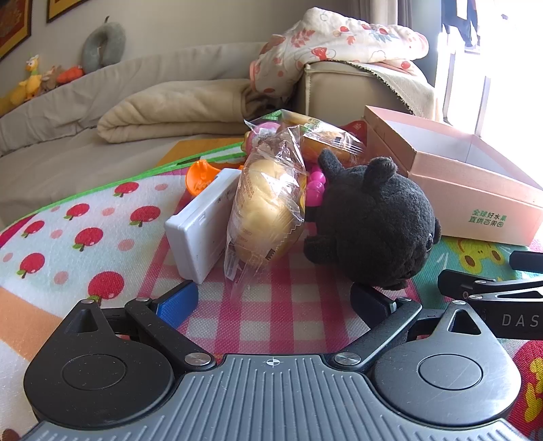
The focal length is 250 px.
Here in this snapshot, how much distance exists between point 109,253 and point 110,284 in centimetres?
3.8

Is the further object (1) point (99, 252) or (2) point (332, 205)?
(1) point (99, 252)

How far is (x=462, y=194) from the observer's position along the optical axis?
0.164 meters

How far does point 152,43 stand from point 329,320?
1.060 meters

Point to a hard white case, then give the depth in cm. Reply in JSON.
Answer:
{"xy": [200, 230], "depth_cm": 13.8}

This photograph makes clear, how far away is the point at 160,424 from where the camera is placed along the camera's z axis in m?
0.035

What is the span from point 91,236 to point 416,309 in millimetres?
258

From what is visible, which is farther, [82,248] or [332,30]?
[332,30]

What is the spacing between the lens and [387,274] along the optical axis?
0.108 m

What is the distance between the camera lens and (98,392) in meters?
0.038

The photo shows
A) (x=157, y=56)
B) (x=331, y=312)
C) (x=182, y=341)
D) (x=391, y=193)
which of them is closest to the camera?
(x=182, y=341)

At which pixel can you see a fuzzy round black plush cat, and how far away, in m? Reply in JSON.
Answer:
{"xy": [373, 223], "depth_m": 0.110}

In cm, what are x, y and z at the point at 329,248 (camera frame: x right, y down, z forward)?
(2.8, 1.2, 12.9)

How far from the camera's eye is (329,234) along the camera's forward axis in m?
0.131

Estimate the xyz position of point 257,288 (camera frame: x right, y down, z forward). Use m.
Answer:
(-0.013, 0.041, 0.162)

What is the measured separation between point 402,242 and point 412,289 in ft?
0.266

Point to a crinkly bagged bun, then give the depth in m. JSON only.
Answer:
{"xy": [265, 207], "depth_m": 0.122}

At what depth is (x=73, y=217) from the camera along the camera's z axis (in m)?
0.213

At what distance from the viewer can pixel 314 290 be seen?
16.1 cm

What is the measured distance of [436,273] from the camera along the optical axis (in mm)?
171
